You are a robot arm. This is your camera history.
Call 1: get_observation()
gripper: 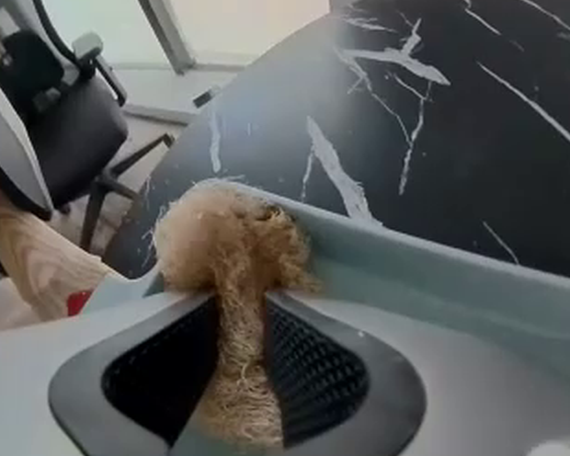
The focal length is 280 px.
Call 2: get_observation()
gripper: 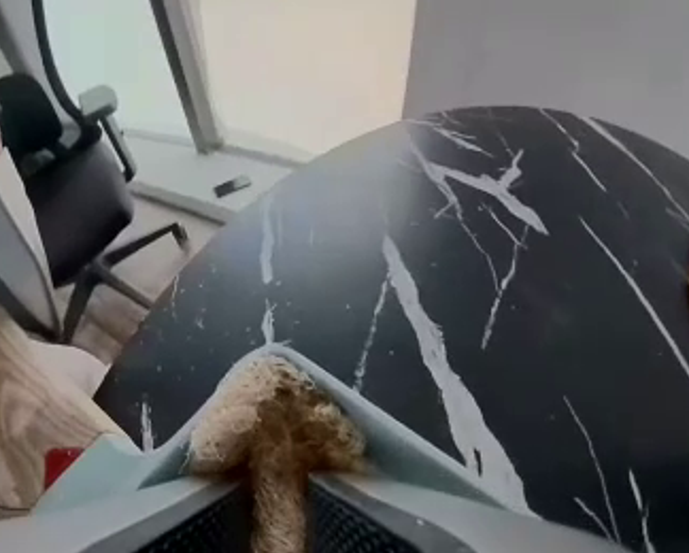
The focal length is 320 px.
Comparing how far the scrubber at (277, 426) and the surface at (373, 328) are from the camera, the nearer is the scrubber at (277, 426).
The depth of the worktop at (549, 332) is 0.149 meters.
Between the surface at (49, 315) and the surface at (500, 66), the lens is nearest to the surface at (49, 315).
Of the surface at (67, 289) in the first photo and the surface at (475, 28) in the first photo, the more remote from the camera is the surface at (475, 28) in the first photo.
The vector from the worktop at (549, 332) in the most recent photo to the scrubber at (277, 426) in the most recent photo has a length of 0.136 meters.
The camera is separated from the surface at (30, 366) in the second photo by 0.078 meters.
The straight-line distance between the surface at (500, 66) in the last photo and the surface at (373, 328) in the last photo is 0.603 meters.
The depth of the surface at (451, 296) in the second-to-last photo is 0.134 meters.
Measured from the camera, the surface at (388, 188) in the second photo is 0.210 meters away.
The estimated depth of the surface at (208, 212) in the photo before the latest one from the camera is 0.111 meters.
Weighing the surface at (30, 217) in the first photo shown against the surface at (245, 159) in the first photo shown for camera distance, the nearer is the surface at (30, 217) in the first photo shown.
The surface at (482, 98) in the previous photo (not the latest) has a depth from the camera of 0.155 meters.
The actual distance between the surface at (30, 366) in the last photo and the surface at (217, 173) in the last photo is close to 1.394 meters.
